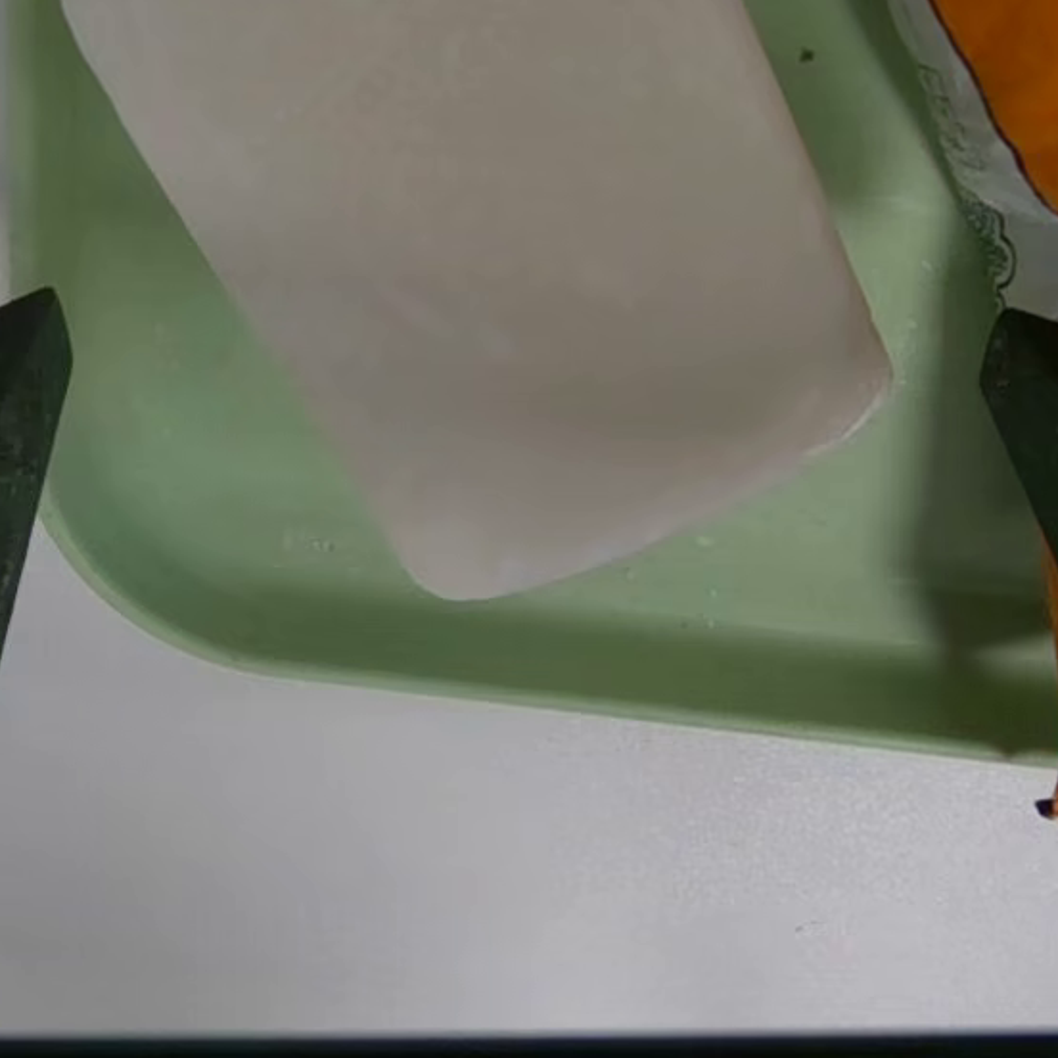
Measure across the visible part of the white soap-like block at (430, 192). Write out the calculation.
Actual span ≈ 5.8 cm
Endpoints: (239, 306), (745, 5)
Span in the image = √((745 - 239)² + (306 - 5)²) = 589 px
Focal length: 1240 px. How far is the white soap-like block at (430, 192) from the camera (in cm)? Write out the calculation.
Depth = focal length · actual span / span in the image = 1240 · 5.8 / 589 = 12.2 cm
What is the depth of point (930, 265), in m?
0.153
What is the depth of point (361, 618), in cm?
17.7
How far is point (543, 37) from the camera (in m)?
0.118
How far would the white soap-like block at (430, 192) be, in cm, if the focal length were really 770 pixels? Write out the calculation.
Depth = focal length · actual span / span in the image = 770 · 5.8 / 589 = 7.6 cm
